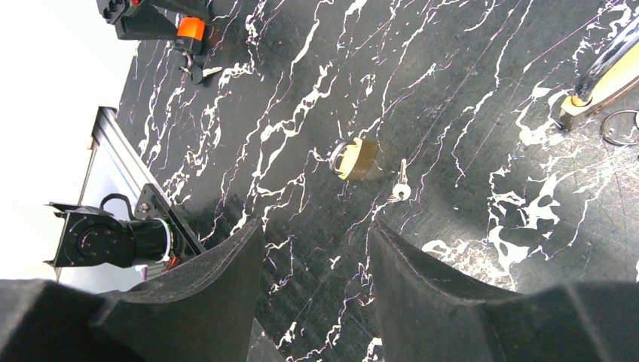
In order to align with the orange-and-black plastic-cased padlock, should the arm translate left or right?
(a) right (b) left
(b)
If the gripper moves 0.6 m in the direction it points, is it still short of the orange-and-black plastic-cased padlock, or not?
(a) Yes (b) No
(b)
